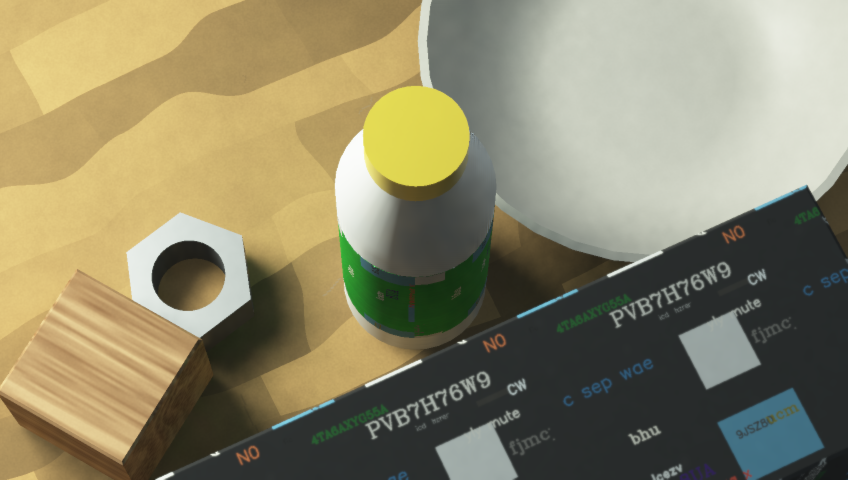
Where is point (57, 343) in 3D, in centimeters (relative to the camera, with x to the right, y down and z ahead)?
(-11.5, 3.3, 72.7)

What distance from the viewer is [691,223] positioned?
77.3cm

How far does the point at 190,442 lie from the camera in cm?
76.5

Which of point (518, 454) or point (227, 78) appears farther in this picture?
point (227, 78)

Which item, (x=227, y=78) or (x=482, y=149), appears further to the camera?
(x=227, y=78)

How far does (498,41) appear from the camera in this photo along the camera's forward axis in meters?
0.80

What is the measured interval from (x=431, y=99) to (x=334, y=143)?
15.1cm

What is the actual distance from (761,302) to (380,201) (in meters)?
0.20

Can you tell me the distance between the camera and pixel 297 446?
0.47 metres

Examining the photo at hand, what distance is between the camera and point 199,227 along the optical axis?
2.514ft

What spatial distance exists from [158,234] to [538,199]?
12.7 cm

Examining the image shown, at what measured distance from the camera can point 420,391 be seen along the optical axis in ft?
1.55

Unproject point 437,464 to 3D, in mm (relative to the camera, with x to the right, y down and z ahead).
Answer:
(3, 46, 469)

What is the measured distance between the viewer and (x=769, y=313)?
18.86 inches

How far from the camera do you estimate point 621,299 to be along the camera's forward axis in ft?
1.57

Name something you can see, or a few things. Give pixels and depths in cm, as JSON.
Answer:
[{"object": "bottle", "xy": [415, 219], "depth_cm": 66.5}, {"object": "block", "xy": [107, 380], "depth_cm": 72.3}]

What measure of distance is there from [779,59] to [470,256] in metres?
0.16

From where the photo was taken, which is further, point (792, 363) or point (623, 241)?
point (623, 241)
